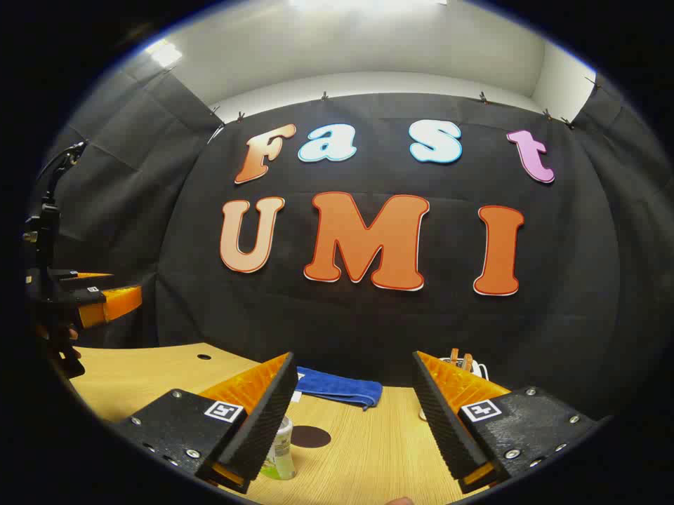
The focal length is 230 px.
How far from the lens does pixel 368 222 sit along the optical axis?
64.3cm

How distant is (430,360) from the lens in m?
0.120

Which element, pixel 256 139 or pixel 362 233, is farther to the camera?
pixel 256 139

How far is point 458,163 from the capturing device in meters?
0.607

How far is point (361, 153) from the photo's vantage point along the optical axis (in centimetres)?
71.6

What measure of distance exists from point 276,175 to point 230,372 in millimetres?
801

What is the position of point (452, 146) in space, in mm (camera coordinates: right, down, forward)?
(394, -426, 628)

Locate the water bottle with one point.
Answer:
[281,449]

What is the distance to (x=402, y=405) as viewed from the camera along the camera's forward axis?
44.5cm

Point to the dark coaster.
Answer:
[310,436]

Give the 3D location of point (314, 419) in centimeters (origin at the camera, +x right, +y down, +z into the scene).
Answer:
(-5.9, 42.6, 37.5)

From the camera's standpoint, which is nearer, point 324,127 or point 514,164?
point 514,164

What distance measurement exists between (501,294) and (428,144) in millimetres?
598

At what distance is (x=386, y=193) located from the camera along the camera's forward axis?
0.650 m

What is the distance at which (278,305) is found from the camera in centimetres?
67.8

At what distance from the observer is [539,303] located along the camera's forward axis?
44.4cm

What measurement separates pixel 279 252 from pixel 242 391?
647 mm

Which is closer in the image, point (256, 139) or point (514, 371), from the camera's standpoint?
point (514, 371)

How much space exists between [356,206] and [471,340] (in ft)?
1.827
